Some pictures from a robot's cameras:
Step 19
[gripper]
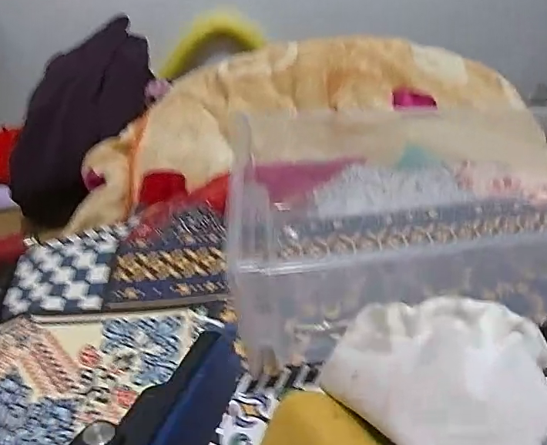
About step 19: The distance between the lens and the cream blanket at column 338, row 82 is 79.7cm.
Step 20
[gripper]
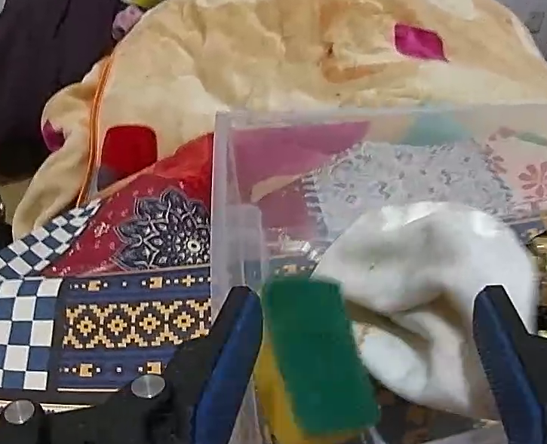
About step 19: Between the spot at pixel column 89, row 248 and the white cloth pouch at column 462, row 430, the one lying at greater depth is the spot at pixel column 89, row 248.
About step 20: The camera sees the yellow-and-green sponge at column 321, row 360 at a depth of 14.9cm.
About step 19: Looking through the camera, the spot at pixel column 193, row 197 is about 50.3cm away.
